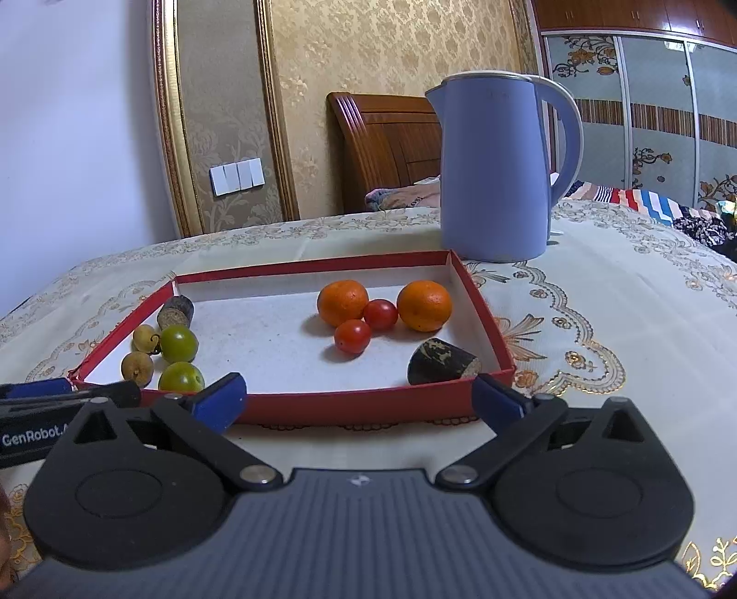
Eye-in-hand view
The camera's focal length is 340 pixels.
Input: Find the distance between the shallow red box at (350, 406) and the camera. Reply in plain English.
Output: Roughly 17.9 cm.
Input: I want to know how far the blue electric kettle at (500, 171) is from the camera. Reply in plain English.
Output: 35.8 cm, roughly.
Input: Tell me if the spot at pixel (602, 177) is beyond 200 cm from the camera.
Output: yep
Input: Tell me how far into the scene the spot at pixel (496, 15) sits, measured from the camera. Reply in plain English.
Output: The spot at pixel (496, 15) sits about 180.6 cm away.
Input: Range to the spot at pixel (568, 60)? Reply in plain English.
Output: Depth: 239.1 cm.
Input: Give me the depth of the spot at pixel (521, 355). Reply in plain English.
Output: Around 22.8 cm.
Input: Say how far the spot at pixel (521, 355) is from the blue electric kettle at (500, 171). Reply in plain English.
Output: Roughly 23.1 cm in a straight line.
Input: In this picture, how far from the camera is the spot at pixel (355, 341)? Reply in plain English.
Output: 24.5 cm, roughly.
